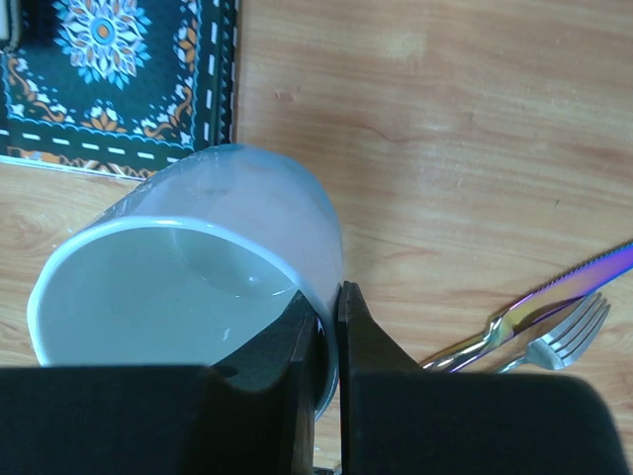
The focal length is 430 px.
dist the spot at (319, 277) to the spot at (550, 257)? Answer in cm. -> Roughly 17.9 centimetres.
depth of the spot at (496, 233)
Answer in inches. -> I'd estimate 9.3 inches.
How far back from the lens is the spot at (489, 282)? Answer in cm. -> The camera is 24.9 centimetres from the spot at (489, 282).
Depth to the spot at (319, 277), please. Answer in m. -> The depth is 0.121 metres.
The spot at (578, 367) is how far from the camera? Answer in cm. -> Somewhere near 25.9 centimetres.
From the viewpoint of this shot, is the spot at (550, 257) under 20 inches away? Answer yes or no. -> Yes.
